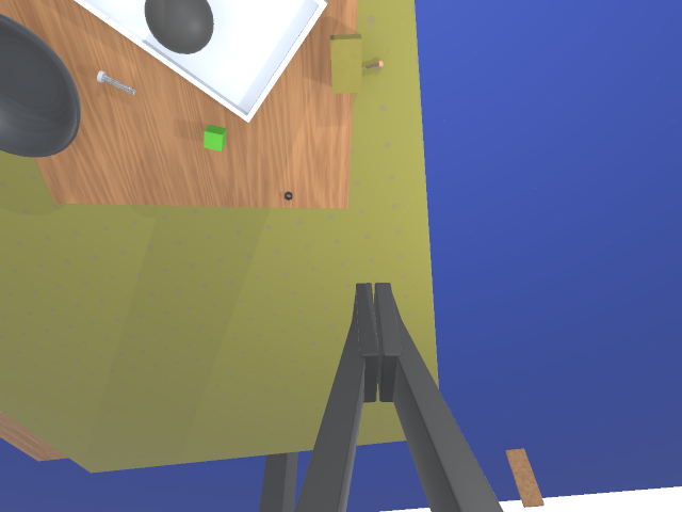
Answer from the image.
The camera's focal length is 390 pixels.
* **the ball forward offset from the gripper tips along the tool axis (cm):** 29
* **the ball lateral position vs fingertips (cm):** left: 15
* **fingertip-to-bolt at (103, 78) lateral offset (cm):** left: 26
* **remaining TCP advance to the block at (346, 63) (cm):** 33
* **fingertips → the bolt at (376, 64) (cm):** 35
* **the block at (214, 138) approach depth from the jaw tips (cm):** 34
